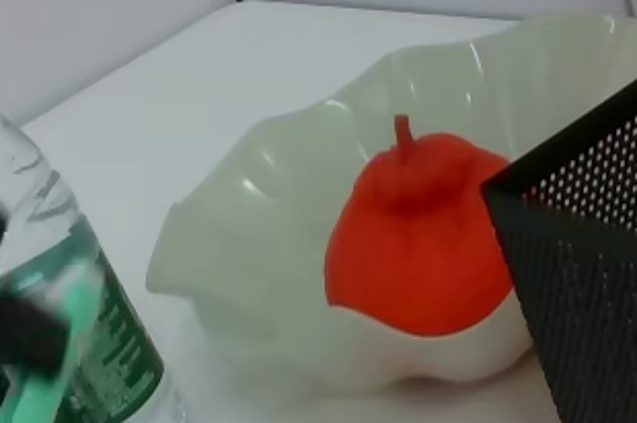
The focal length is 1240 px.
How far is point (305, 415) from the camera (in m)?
0.447
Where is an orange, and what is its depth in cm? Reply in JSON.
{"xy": [422, 237], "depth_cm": 40.8}
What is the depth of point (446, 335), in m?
0.398
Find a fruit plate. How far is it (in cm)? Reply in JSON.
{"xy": [266, 247], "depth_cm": 51.3}
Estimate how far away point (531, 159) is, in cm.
30.4
